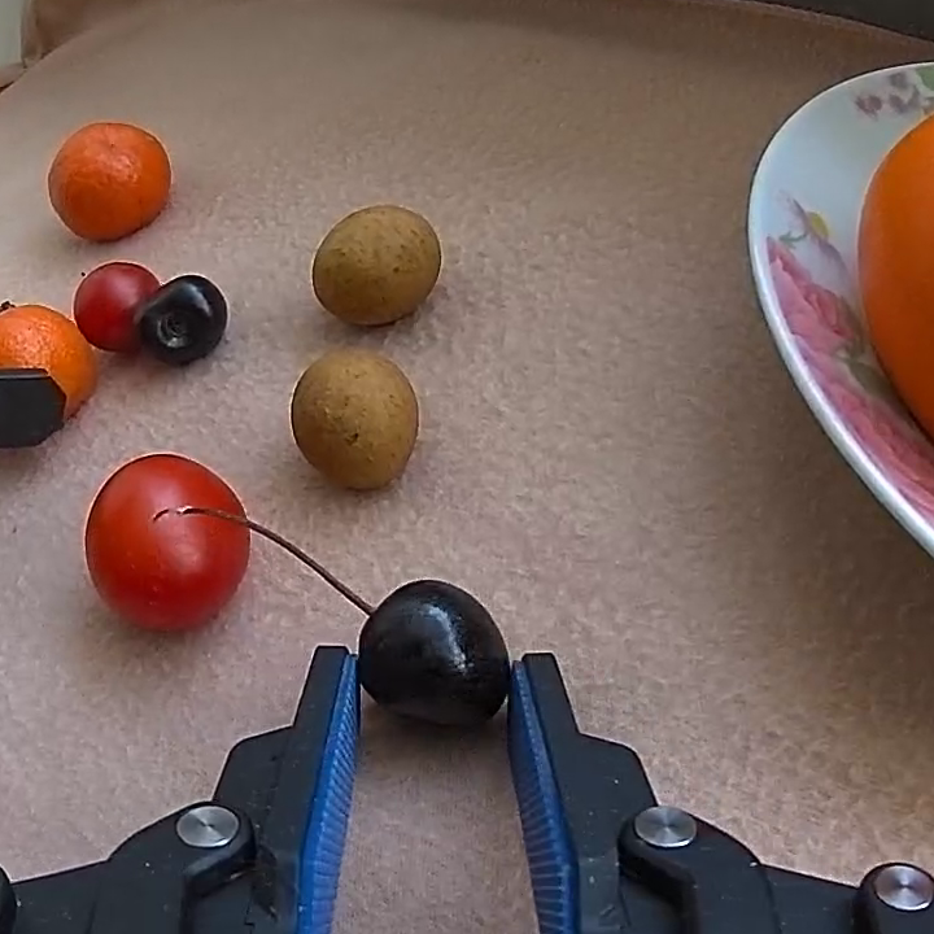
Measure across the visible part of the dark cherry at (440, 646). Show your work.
Physical size ≈ 2.1 cm
Edge pixels: (412, 720), (462, 589)
Size in the image = sqrt((462 - 412)^2 + (720 - 589)^2) = 140 px
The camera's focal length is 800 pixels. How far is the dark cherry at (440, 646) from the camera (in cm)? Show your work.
Distance = focal length * physical size / size in the image = 800 * 2.1 / 140 = 12.0 cm
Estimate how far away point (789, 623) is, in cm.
12.3
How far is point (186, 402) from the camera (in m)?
0.186
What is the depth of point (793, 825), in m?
0.103
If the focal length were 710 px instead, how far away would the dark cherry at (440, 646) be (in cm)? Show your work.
Distance = focal length * physical size / size in the image = 710 * 2.1 / 140 = 10.7 cm
